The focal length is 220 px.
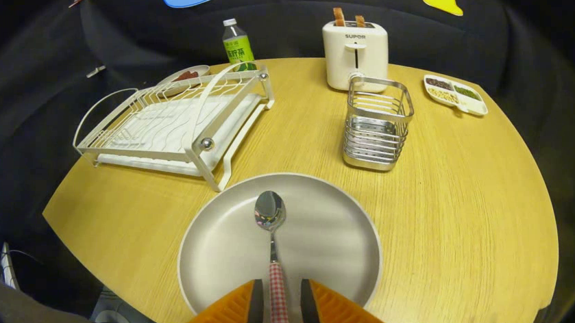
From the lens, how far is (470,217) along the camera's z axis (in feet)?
0.632

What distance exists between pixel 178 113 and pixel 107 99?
768 mm

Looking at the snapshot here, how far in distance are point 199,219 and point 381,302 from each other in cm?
21.2

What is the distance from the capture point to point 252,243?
8.49 inches

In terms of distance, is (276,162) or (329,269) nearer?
(329,269)

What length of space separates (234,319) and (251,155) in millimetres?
266

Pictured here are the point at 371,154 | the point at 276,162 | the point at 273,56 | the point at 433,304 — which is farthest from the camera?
the point at 273,56

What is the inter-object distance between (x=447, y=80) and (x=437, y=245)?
0.489m

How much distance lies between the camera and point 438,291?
14.2 centimetres

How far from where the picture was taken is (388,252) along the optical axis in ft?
0.612

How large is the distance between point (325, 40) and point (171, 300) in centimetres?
51.7

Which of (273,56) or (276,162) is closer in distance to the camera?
(276,162)

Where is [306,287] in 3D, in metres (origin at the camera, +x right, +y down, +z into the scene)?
(0.012, 0.091, 0.121)

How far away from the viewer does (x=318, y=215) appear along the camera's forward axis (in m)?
0.228

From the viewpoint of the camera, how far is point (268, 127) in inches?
14.69

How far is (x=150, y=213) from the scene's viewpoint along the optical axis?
0.904 feet

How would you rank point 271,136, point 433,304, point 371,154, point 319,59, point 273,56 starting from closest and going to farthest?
point 433,304, point 371,154, point 271,136, point 319,59, point 273,56

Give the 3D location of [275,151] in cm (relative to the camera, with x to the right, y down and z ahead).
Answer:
(-1.8, -1.7, 32.5)

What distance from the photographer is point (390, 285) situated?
161 mm

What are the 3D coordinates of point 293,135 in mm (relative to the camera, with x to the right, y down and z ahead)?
(10, -46, 346)

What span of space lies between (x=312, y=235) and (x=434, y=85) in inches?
18.53

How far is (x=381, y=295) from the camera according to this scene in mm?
155
